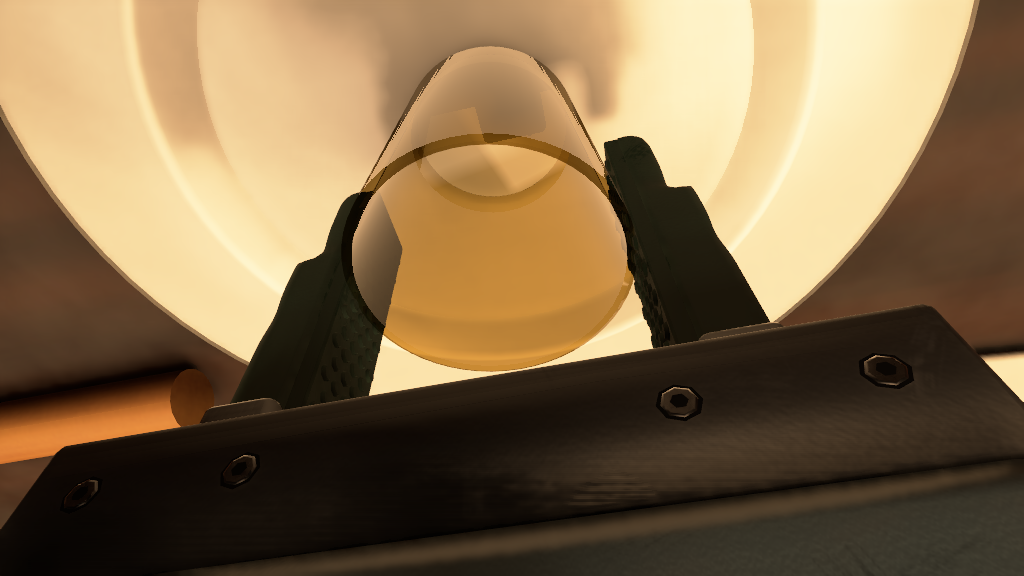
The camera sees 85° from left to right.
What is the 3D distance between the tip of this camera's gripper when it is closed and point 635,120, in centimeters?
5.2

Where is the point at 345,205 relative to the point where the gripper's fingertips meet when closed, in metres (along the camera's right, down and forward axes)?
(-0.038, 0.003, -0.008)

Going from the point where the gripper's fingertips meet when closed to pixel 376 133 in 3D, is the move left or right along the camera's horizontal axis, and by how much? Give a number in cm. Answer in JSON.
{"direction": "left", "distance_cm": 3.7}

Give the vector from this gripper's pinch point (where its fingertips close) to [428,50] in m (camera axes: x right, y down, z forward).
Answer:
(-0.019, -0.041, 0.004)

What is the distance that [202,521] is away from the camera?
0.06 m

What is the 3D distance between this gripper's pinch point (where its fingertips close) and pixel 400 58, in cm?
4.8

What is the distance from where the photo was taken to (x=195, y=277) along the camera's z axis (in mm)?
191

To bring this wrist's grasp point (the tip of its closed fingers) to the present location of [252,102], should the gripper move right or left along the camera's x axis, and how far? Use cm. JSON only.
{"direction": "left", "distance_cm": 7.1}

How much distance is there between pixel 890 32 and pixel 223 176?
19.3cm

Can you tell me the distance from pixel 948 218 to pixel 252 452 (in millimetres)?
232

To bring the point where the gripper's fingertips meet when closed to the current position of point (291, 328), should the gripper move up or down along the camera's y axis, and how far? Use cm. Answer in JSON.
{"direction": "down", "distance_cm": 3.2}

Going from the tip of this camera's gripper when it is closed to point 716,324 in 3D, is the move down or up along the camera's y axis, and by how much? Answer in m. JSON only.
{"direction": "down", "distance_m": 0.029}

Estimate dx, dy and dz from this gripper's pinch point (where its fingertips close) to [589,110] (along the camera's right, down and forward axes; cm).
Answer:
(2.7, -2.8, 1.6)

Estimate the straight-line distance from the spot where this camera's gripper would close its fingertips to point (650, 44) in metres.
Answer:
0.06

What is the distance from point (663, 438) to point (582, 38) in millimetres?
128

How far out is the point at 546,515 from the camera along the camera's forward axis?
53 millimetres

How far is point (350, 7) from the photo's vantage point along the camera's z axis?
0.15 metres

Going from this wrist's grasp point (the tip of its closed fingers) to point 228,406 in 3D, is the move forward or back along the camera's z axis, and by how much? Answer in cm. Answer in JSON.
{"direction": "back", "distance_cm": 6.2}

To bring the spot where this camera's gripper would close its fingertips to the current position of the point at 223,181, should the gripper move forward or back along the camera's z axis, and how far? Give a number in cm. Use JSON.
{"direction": "forward", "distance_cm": 2.5}

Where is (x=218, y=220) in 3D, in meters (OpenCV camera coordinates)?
(-0.094, -0.022, 0.180)
